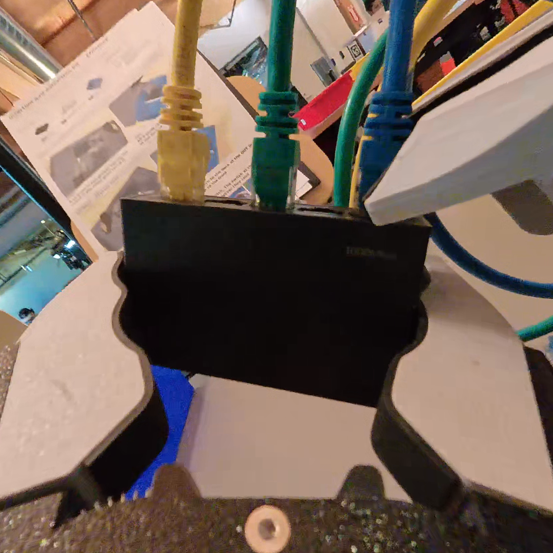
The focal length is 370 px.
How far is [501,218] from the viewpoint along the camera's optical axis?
0.35 m

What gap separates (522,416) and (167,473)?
6.5 centimetres

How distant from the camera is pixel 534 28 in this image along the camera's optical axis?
3.65 inches

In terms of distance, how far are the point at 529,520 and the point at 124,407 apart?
2.70 inches

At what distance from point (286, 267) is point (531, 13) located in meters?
0.60

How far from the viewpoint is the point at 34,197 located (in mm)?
805

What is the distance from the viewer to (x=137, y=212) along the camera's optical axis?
0.339 ft

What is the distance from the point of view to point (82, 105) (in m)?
0.56

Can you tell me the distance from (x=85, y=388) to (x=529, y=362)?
93mm

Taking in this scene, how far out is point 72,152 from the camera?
1.790ft

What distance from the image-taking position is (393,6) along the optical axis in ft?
0.28

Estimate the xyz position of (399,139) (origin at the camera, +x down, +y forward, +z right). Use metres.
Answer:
(-0.033, 0.090, 0.030)

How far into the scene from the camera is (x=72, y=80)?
0.58 m

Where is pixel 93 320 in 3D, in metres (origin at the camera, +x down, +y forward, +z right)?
(0.011, 0.089, -0.045)

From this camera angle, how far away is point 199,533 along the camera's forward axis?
0.158ft

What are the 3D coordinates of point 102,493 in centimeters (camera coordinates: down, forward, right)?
(3.8, 6.3, -3.0)
